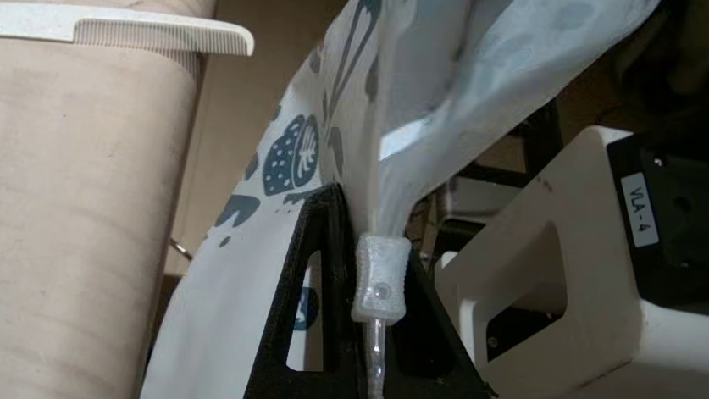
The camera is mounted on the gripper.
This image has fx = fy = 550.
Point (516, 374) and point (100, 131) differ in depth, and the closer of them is point (100, 131).
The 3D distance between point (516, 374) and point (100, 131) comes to 29 cm.
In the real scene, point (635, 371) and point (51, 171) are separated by 30 cm, point to point.
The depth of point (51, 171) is 25 cm.
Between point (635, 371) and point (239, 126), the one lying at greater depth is point (239, 126).
